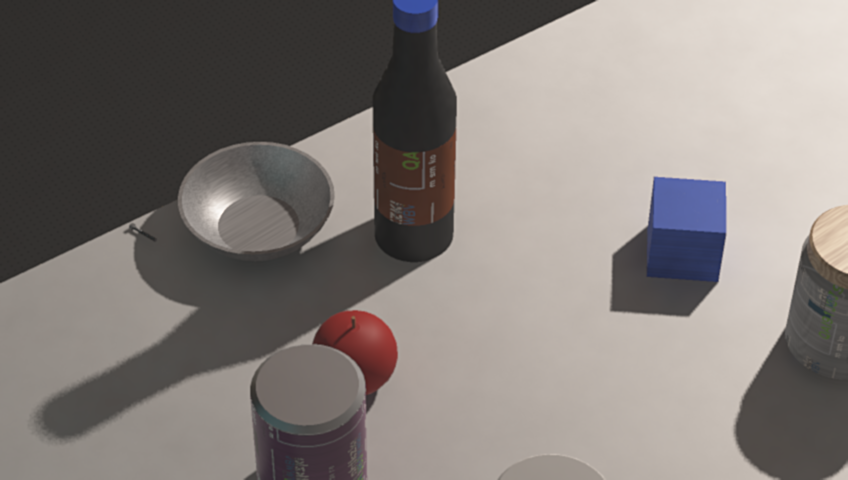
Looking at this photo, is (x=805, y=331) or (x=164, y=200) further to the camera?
(x=164, y=200)

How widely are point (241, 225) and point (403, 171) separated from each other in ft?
0.512

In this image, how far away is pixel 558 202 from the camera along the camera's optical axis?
1604 mm

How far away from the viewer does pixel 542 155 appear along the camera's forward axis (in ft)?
5.376

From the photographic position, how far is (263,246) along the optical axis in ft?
5.134

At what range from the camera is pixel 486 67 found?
5.602 feet

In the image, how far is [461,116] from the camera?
166.8 centimetres

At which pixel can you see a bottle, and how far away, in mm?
(414, 141), 1468 mm

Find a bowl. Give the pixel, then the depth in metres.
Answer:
[256, 200], 1.597 metres

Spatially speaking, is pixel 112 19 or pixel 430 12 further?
pixel 112 19

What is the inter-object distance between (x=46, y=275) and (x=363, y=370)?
0.888 feet

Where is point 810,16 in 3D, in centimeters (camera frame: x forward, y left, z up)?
(175.3, -32.4, 18.7)

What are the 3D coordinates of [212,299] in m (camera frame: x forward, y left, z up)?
(1.534, 0.155, -0.044)

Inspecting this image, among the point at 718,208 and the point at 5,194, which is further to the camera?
the point at 5,194

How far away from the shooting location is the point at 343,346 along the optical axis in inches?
56.52

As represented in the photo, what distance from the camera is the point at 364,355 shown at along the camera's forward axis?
143.5 cm

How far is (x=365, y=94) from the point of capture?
2702 mm

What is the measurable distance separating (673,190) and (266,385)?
37.1 cm

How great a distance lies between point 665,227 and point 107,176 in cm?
122.6
